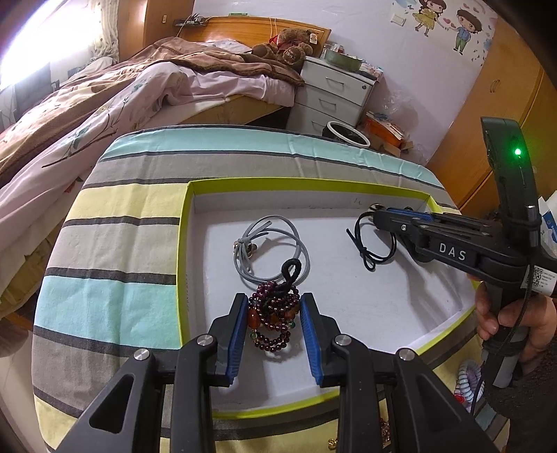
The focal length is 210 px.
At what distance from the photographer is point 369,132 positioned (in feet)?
3.727

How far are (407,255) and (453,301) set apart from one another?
0.272 feet

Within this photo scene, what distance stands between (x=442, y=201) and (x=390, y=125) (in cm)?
121.1

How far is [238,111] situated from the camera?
2.466 feet

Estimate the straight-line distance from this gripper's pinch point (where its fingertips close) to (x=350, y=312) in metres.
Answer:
0.058

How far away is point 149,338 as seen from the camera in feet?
0.345

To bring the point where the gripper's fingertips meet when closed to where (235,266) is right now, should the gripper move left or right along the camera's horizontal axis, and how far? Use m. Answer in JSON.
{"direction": "left", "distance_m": 0.028}

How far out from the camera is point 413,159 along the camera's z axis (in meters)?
1.290

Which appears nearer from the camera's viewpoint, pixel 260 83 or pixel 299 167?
pixel 299 167

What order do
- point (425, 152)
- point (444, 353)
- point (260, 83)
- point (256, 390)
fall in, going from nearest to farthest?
1. point (256, 390)
2. point (444, 353)
3. point (260, 83)
4. point (425, 152)

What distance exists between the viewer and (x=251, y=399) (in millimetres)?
99

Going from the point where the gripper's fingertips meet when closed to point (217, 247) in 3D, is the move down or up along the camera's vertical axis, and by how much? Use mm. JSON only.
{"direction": "up", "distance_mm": 32}

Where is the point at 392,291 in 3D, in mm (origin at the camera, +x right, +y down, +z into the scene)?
(100, 41, 161)

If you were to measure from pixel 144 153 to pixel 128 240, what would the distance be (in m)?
0.125

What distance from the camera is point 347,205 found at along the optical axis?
0.661 feet

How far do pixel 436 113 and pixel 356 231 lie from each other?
5.203 feet

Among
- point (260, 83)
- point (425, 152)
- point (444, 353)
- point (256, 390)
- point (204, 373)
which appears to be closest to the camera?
point (204, 373)

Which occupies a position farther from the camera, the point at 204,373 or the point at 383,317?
the point at 383,317

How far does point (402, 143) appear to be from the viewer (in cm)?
115.0

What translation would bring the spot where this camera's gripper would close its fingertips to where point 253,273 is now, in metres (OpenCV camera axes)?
(-0.016, -0.015, 0.016)

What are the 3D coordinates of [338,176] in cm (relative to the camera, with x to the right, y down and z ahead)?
(7.5, -8.2, 24.2)

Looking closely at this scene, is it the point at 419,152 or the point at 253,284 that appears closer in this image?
the point at 253,284

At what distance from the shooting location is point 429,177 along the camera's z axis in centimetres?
32.9

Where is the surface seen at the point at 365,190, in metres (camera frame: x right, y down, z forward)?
(0.088, -0.053, 0.195)

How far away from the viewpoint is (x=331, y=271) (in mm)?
160

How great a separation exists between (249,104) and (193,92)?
290 millimetres

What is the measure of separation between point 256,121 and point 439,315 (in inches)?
49.47
